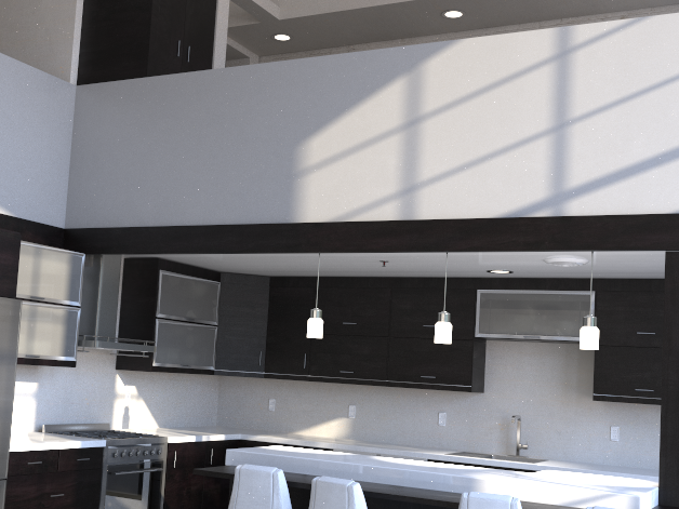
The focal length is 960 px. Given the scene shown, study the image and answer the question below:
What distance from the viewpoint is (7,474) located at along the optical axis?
18.4 ft

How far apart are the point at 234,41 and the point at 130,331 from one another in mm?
3270

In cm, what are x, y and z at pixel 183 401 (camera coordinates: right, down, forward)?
(-140, 132, 847)

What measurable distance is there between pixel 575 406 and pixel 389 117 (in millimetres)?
2985

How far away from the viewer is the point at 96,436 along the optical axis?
6661mm

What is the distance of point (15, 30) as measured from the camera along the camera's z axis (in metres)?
7.53

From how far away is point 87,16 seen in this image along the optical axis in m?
7.31

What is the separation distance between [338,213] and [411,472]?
1.80 metres

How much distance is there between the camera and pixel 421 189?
5877mm

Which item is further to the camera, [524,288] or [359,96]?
[524,288]

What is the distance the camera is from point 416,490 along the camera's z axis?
492 cm

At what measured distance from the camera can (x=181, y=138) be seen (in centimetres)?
671

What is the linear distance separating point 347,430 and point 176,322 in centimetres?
182

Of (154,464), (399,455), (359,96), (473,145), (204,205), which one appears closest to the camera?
(473,145)

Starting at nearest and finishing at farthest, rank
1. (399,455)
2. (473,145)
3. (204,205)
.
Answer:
(473,145), (204,205), (399,455)

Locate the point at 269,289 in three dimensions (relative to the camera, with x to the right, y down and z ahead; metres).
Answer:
(-0.62, 0.31, 8.53)

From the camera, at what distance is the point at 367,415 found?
832cm

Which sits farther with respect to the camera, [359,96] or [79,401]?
[79,401]

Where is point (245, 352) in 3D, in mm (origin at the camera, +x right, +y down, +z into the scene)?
(-825, 868, 8399)

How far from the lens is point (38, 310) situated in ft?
20.7

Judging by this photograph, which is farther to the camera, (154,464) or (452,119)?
(154,464)

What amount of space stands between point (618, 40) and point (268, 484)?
310 centimetres

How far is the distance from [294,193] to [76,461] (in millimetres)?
2285
